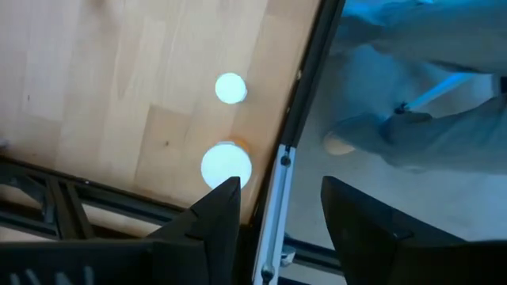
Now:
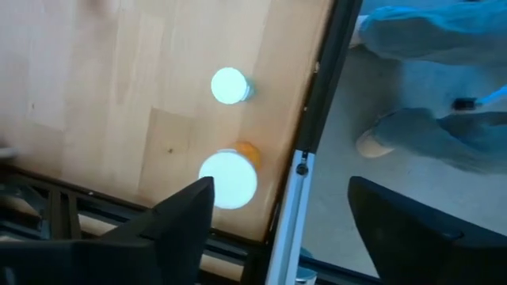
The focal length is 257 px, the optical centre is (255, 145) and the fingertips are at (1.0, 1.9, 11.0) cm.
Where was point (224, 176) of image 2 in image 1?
[223, 167]
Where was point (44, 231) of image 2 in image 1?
[49, 219]
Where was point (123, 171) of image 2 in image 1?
[119, 162]
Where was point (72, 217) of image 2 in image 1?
[76, 206]
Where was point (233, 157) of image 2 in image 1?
[233, 148]
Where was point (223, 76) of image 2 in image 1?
[226, 79]
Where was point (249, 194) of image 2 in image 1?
[245, 181]
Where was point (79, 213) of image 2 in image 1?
[81, 202]
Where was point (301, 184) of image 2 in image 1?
[285, 174]
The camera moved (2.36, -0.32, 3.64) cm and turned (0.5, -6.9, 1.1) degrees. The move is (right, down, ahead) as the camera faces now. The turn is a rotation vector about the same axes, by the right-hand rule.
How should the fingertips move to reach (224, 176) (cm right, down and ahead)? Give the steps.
In image 1: (223, 167)
Lens distortion: small
With the camera's turn undone = (223, 167) rotated by (-0.5, 6.9, -1.1) degrees = (255, 169)
Disparity in x = 255 - 224 = 31 px
Pixels from centre = 255 - 255 = 0 px
Depth = (focal length * move right - pixels from centre * move ahead) / disparity = (257 * 2.36 - 0 * 3.64) / 31 = (606.52 - 0) / 31 = 606.52 / 31 = 19.6 cm
Right of the camera = (x - centre x) * depth / focal length = (224 - 255) * 19.6 / 257 = -2.4 cm
Down from the camera = (y - centre y) * depth / focal length = (176 - 145) * 19.6 / 257 = 2.4 cm
From the fingertips = (right, down, depth) - fingertips = (-2.4, 2.4, 19.6) - (1.0, 1.9, 11.0) = (-3.4, 0.5, 8.6) cm
Between the fingers? no
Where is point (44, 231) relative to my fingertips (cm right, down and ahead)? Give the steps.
In image 1: (49, 219)
Lens distortion: small
With the camera's turn undone = (49, 219) rotated by (-0.5, 6.9, -1.1) degrees = (96, 219)
Disparity in x = 96 - 44 = 52 px
Pixels from centre = 96 - 255 = -159 px
Depth = (focal length * move right - pixels from centre * move ahead) / disparity = (257 * 2.36 - (-159) * 3.64) / 52 = (606.52 - (-578.76)) / 52 = 1185.28 / 52 = 22.8 cm
Right of the camera ~ -19.0 cm
Down from the camera ~ 7.8 cm
From the fingertips = (right, down, depth) - fingertips = (-19.0, 7.8, 22.8) - (1.0, 1.9, 11.0) = (-20.0, 5.9, 11.8) cm
Between the fingers? no
